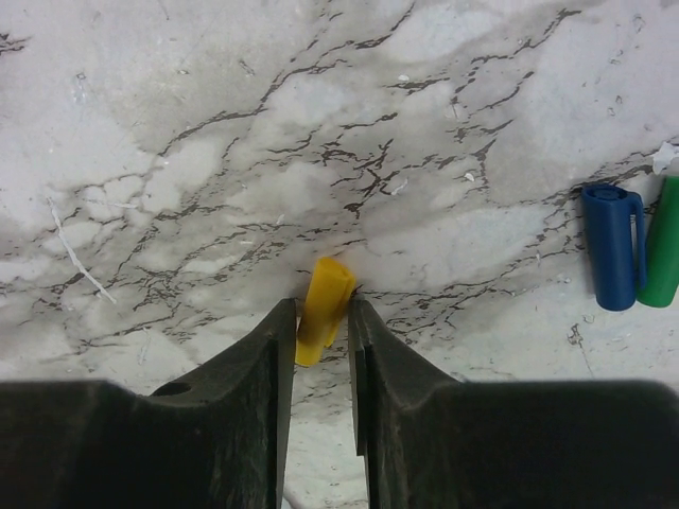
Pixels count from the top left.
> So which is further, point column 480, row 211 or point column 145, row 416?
point column 480, row 211
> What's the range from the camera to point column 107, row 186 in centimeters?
13.6 centimeters
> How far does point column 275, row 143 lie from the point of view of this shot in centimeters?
12.6 centimeters
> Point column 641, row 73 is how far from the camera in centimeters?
11.1 centimeters
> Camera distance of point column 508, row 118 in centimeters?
11.9 centimeters
